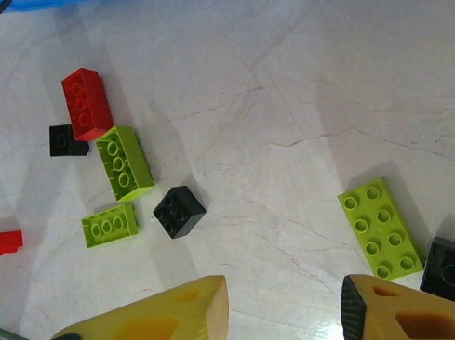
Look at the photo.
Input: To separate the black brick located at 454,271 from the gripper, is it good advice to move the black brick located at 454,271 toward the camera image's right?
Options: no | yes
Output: yes
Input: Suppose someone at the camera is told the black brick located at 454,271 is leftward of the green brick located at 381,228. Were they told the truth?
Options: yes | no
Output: no
